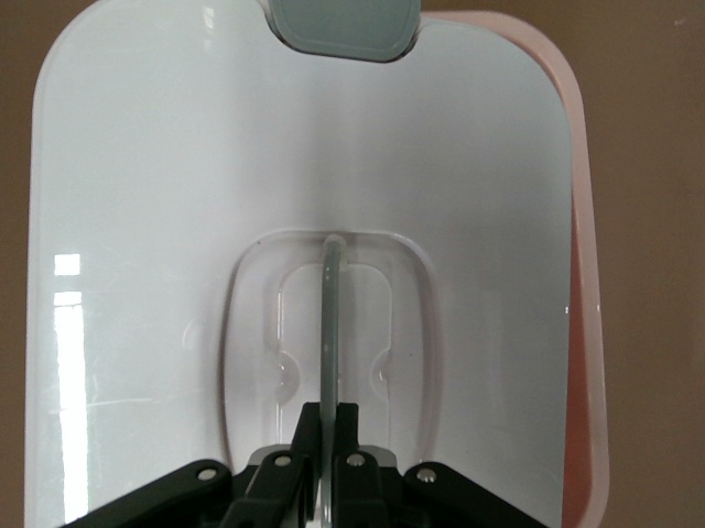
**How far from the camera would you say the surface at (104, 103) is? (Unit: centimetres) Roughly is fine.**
about 19 centimetres

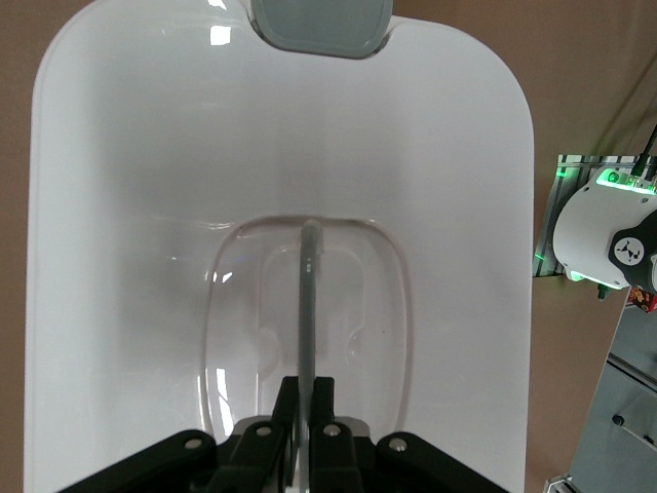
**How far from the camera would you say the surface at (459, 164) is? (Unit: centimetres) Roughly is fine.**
about 21 centimetres

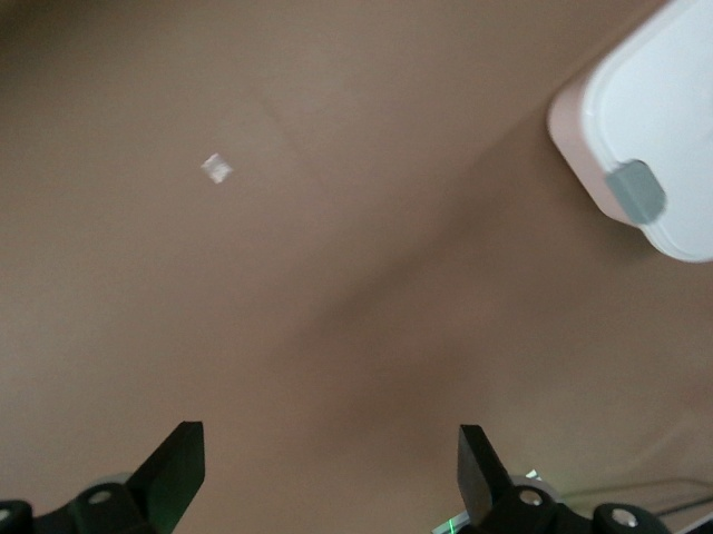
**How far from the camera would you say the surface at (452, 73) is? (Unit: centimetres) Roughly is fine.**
about 51 centimetres

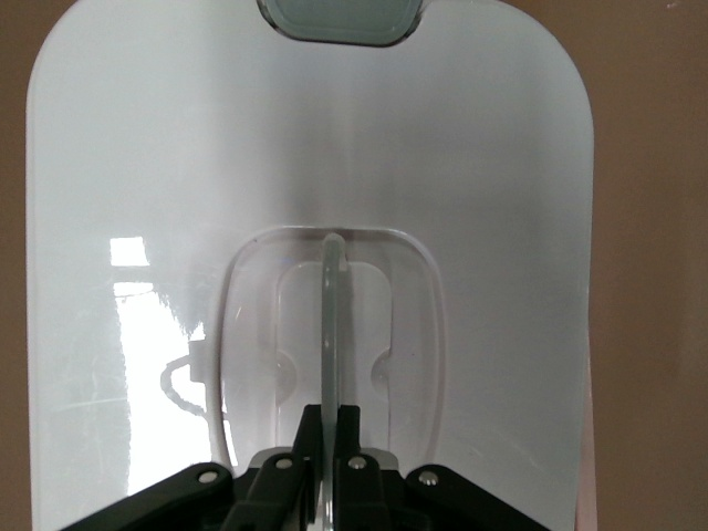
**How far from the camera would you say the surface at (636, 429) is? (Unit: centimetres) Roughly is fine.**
about 37 centimetres

